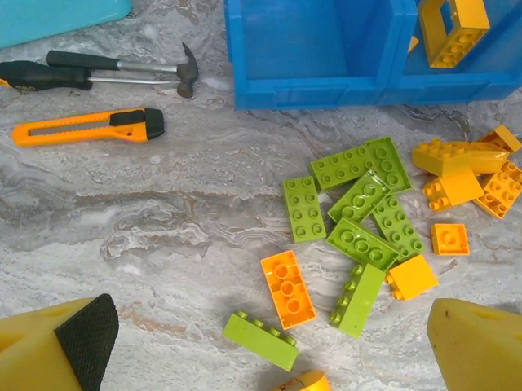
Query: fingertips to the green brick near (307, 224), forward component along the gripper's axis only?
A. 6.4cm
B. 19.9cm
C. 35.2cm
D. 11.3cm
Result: B
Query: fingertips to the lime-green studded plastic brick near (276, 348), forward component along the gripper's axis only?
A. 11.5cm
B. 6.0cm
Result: A
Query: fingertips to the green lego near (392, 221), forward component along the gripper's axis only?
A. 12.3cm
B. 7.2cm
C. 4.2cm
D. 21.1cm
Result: D
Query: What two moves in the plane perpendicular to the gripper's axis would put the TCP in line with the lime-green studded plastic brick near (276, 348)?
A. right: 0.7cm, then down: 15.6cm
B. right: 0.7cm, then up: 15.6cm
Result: A
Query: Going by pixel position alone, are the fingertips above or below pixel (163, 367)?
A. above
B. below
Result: A
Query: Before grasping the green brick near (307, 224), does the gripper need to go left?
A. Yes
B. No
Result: B
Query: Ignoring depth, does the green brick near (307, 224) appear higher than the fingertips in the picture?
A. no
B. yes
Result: B
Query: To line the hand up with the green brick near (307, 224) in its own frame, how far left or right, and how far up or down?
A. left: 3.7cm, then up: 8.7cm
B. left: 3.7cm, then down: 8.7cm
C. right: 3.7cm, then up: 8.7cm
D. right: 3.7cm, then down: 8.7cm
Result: D
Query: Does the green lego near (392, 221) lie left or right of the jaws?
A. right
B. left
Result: A
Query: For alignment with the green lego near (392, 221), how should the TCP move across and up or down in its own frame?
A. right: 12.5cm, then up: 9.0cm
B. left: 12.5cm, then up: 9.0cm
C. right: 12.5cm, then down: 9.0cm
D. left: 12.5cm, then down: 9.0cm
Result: C
